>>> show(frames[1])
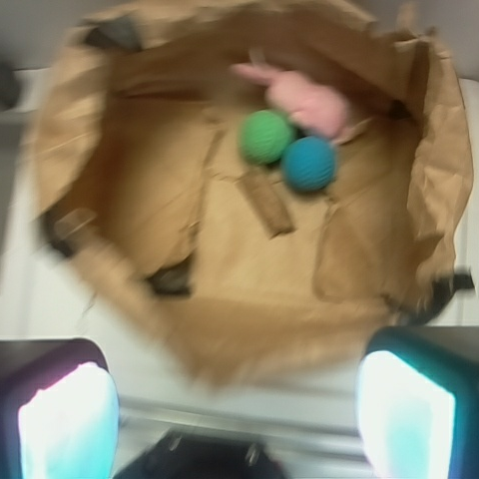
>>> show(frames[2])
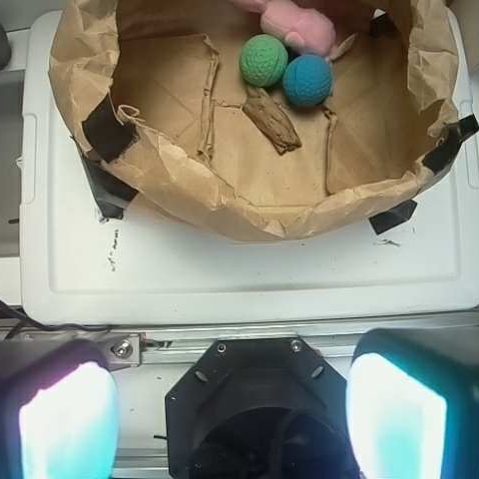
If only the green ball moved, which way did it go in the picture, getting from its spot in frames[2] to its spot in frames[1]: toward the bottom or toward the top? toward the bottom
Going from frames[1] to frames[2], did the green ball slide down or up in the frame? up
